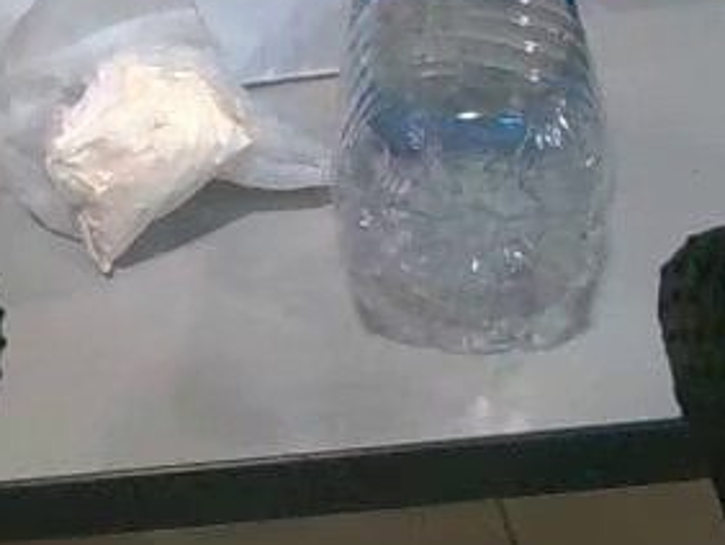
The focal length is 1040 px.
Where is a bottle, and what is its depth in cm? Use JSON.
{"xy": [474, 186], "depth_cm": 17.7}
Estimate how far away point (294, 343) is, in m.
0.206
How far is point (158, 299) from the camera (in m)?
0.220
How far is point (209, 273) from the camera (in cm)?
22.5
